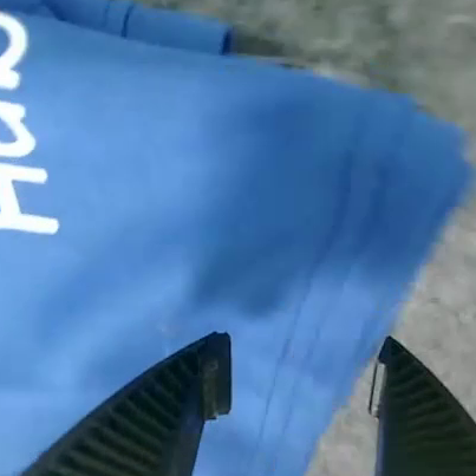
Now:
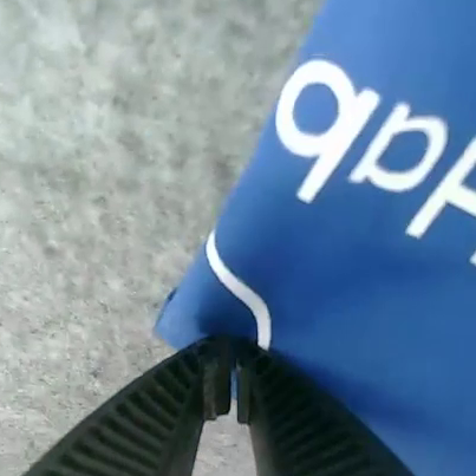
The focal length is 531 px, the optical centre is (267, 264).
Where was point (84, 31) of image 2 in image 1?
out of view
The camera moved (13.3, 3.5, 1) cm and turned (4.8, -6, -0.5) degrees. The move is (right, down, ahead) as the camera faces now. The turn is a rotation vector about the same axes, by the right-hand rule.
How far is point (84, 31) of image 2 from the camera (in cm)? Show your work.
Same point in image 1: out of view, so can't triangulate
Depth by eye: about 11.1 cm
